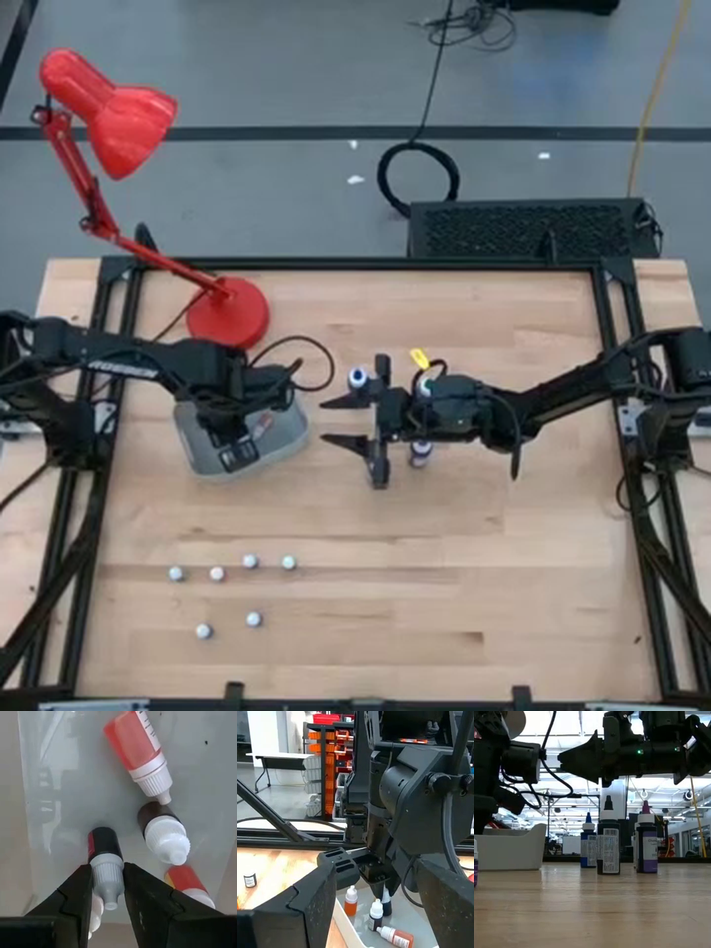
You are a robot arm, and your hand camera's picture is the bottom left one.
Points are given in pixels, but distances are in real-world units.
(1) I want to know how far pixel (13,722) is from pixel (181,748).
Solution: About 84 mm
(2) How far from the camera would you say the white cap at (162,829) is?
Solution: About 93 mm
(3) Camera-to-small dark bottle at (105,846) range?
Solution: About 106 mm
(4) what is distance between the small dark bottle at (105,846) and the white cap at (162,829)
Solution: About 29 mm
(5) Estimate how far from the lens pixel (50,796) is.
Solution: About 112 mm
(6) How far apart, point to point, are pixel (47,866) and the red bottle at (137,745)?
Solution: About 87 mm
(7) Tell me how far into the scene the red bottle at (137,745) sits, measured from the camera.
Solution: About 92 mm
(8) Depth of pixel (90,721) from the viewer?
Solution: About 102 mm
